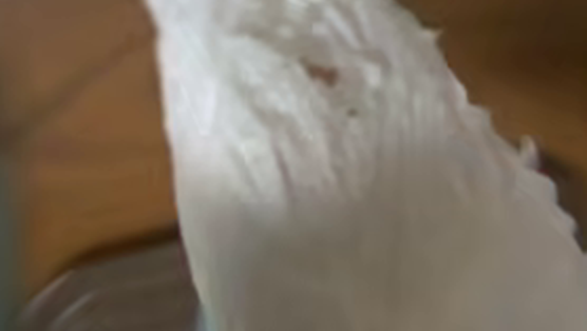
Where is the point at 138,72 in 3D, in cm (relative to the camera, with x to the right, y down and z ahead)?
(-9.0, -5.4, 40.3)

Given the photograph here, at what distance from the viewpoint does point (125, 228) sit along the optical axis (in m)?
0.377

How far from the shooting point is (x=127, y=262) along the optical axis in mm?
371

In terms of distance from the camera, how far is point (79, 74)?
1.363 ft

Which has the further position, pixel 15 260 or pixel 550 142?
pixel 15 260

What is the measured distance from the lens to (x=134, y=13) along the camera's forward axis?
1.363ft

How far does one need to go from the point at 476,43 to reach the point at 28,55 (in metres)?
0.272

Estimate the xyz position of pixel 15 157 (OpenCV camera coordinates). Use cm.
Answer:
(-16.6, -0.5, 41.3)

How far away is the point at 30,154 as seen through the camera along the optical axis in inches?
16.15

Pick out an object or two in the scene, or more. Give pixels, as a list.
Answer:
- crumpled white crinkly sheet [355,220]

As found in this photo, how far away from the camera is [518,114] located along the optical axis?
329mm

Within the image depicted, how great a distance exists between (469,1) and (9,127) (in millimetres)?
280

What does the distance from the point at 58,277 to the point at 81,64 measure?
12.8cm

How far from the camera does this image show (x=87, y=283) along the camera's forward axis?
0.375 meters

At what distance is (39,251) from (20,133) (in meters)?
0.076

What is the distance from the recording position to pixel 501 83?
0.335 meters
